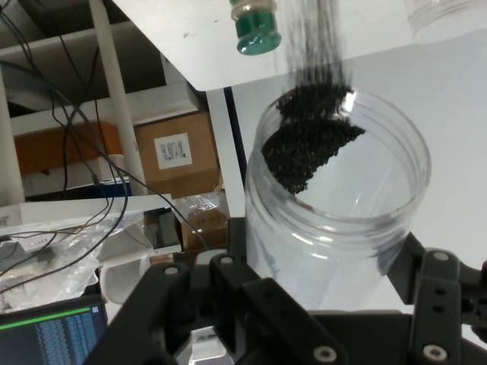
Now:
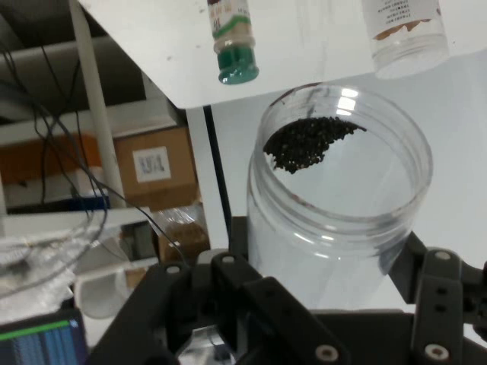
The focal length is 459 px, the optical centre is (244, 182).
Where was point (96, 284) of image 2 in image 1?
[121, 272]
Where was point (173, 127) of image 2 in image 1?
[194, 112]
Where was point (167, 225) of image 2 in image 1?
[189, 212]
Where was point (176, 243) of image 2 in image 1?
[199, 230]
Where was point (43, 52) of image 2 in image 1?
[61, 41]
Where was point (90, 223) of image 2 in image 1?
[111, 210]
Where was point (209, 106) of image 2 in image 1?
[230, 88]
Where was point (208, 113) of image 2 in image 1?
[229, 96]
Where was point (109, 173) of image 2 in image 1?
[130, 160]
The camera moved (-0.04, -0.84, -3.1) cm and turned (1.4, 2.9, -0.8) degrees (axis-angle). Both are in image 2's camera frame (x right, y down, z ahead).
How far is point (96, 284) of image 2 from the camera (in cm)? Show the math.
Same point in image 1: (121, 272)
Lens distortion: small
Without the rotation = (121, 272) rotated by (-1.4, -2.9, 0.8) degrees = (94, 283)
Parallax in x = 94 - 96 = -2 px, too small to triangulate
Estimated depth ≈ 193.6 cm
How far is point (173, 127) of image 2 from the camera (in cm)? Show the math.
Same point in image 1: (194, 112)
Lens distortion: small
Without the rotation = (194, 112) rotated by (-1.4, -2.9, 0.8) degrees = (171, 122)
Parallax in y = 122 - 127 = -5 px, too small to triangulate
Estimated depth ≈ 133.0 cm
